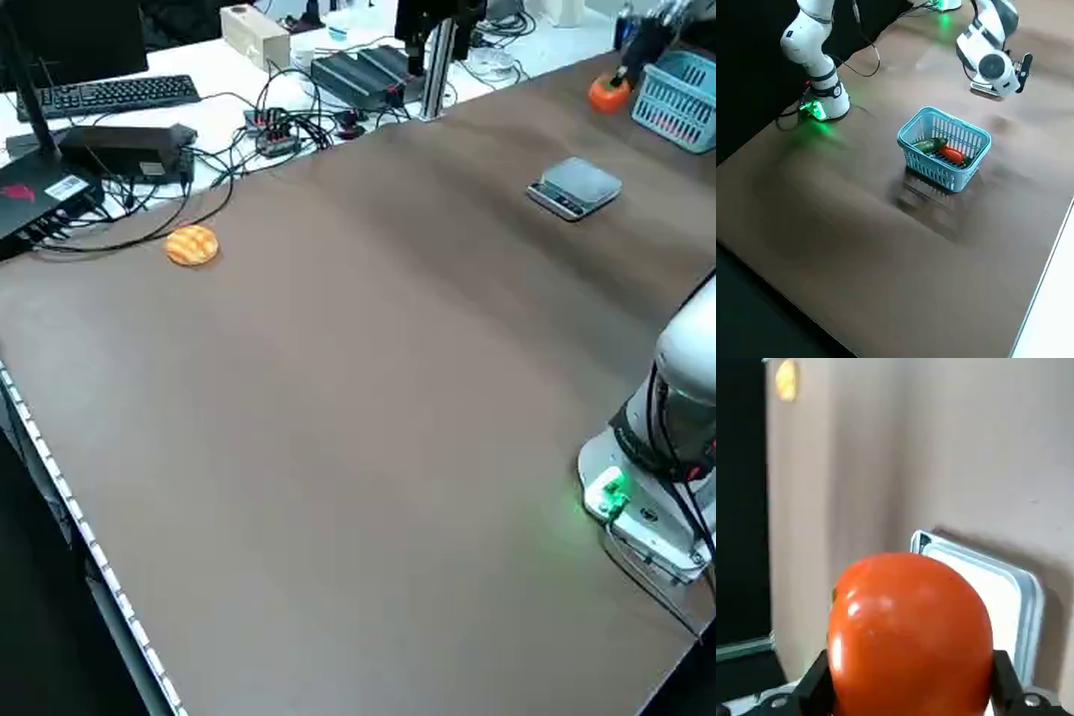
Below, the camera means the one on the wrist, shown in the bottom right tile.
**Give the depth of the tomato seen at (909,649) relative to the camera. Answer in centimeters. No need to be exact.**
11 centimeters

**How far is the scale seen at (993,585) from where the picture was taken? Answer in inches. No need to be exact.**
12 inches

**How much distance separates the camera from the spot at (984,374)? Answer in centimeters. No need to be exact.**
34 centimeters

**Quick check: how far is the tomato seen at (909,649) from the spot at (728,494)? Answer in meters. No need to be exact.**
1.31 meters

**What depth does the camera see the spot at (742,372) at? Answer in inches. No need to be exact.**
46 inches

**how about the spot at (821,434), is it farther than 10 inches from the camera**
yep

